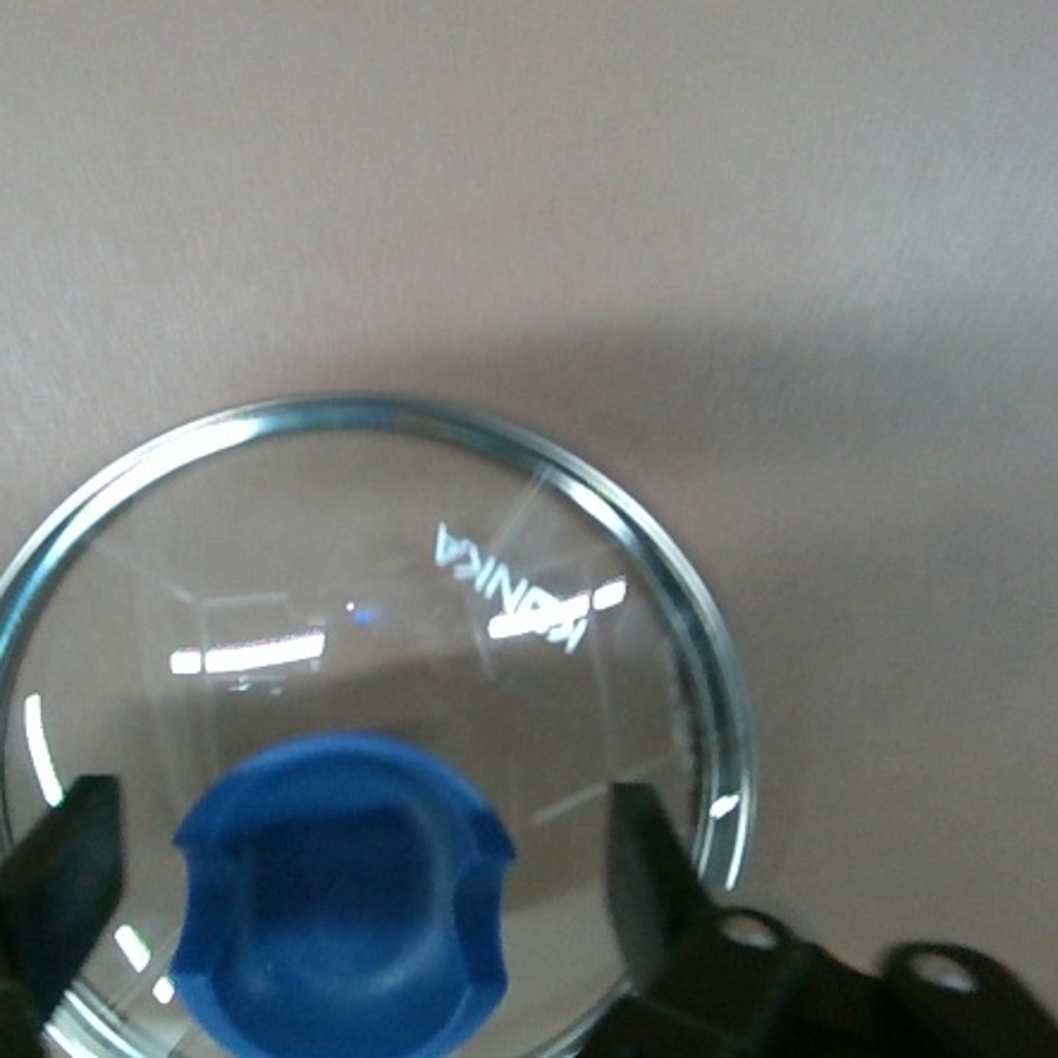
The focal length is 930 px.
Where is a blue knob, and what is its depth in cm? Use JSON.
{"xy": [345, 915], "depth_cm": 15.7}
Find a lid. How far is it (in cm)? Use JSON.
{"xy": [368, 581], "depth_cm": 20.1}
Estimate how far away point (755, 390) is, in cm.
19.9
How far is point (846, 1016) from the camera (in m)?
0.10
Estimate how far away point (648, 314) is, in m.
0.20
